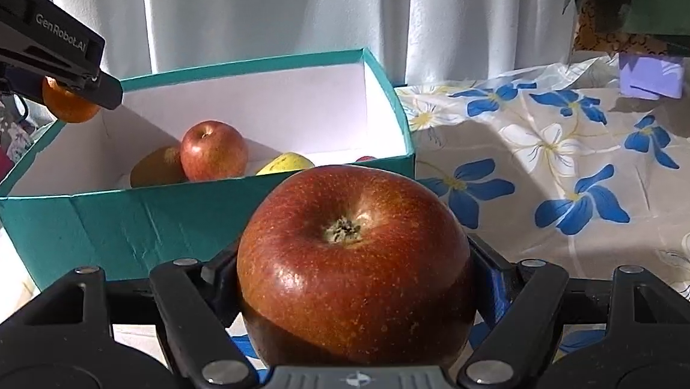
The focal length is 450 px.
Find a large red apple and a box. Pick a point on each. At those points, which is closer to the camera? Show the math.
Large red apple: pixel (356, 265), depth ≈ 9.0 cm
Box: pixel (66, 211), depth ≈ 22.9 cm
Depths: 9.0 < 22.9
Closer to the camera: large red apple
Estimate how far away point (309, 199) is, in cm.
10.6
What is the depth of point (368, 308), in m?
0.09
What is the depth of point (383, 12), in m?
0.56
